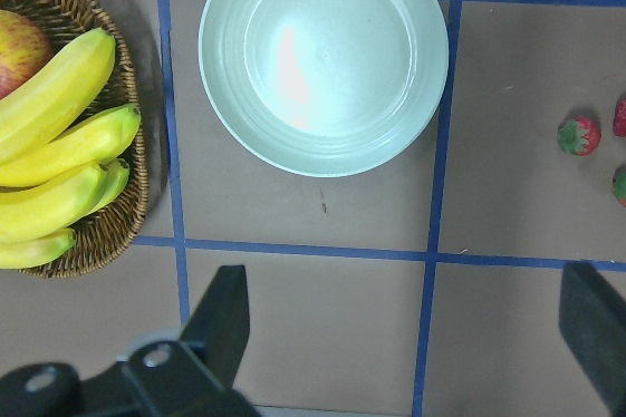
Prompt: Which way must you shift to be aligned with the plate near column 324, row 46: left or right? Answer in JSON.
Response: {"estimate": "left"}

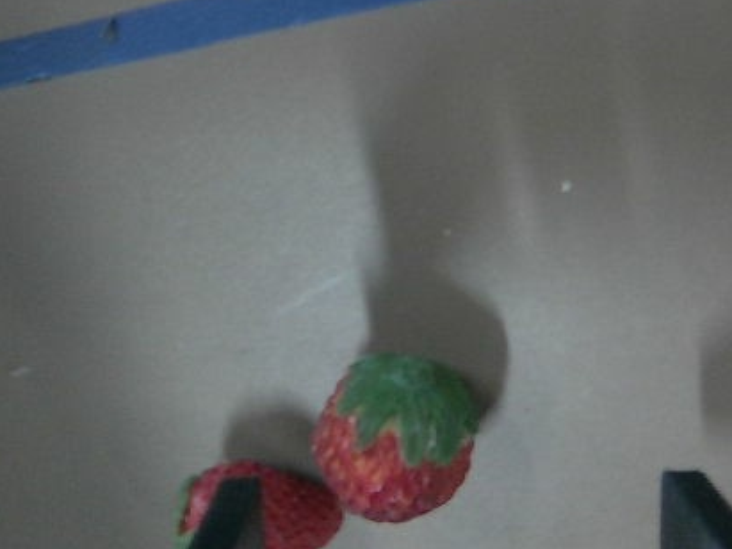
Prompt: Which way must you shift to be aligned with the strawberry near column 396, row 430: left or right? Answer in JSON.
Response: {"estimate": "left"}

